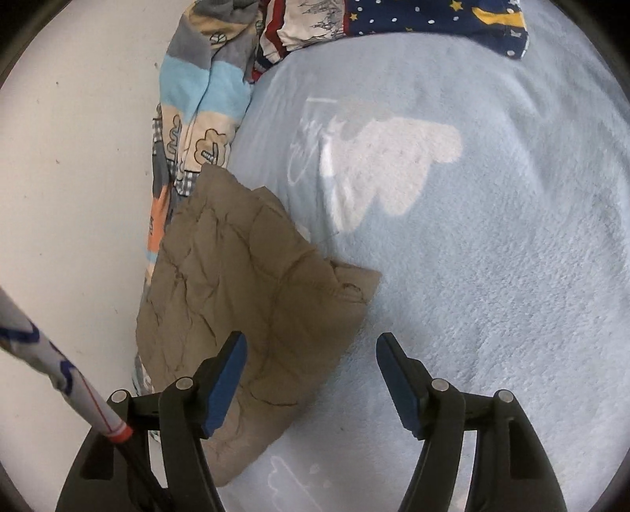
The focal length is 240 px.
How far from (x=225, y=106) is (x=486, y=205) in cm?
49.2

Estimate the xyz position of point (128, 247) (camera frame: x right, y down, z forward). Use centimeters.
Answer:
(-80.8, -10.4, 83.8)

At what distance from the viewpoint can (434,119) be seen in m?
0.137

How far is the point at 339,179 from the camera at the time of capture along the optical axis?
0.662 feet

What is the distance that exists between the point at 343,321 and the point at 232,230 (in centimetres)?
11.3

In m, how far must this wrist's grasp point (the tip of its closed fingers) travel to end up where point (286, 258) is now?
0.051

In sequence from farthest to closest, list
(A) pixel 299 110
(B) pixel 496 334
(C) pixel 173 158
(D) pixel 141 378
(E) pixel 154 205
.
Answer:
(D) pixel 141 378
(E) pixel 154 205
(C) pixel 173 158
(A) pixel 299 110
(B) pixel 496 334

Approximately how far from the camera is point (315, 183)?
8.99 inches

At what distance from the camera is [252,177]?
373 mm

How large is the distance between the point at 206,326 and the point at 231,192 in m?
0.125

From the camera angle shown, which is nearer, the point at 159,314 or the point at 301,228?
the point at 301,228

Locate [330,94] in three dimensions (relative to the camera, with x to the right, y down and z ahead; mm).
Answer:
(23, -212, 233)

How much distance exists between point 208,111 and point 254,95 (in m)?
0.127

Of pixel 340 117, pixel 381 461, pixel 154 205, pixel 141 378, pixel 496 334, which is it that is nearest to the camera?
pixel 496 334

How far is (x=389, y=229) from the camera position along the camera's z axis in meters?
0.161

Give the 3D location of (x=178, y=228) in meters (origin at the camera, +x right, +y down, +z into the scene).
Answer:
(-0.176, -0.058, 0.284)

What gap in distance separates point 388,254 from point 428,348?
0.225ft

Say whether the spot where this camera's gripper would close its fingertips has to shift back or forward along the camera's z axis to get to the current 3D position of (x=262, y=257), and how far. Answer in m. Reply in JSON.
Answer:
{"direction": "forward", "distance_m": 0.025}

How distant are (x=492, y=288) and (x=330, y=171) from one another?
6.59 inches

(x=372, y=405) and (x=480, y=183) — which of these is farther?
(x=372, y=405)

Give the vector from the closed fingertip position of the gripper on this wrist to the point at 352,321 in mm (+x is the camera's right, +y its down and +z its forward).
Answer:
(24, -6, 13)

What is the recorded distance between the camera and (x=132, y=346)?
42.22 inches

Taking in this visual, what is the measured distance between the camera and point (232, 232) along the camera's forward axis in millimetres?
186

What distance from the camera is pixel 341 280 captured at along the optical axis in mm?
140

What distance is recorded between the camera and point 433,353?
127 mm

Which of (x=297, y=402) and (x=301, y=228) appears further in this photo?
(x=301, y=228)

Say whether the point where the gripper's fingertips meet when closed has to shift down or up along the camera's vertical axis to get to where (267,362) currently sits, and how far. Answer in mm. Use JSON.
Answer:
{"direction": "down", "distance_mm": 23}
